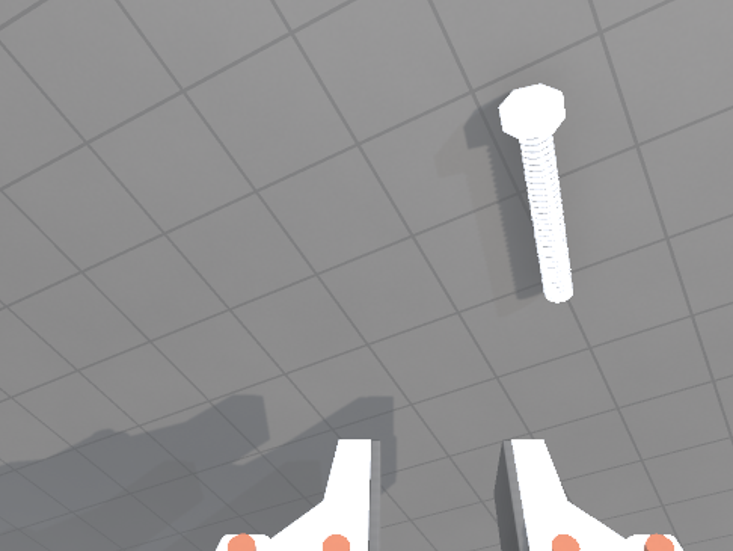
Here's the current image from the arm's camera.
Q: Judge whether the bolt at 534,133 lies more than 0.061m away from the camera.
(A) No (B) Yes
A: (B)
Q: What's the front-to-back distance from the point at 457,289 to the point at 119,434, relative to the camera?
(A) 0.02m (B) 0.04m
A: (B)
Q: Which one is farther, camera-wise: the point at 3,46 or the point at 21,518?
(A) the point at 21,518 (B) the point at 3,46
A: (A)
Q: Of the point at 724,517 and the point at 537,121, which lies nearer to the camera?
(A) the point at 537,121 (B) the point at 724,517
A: (A)
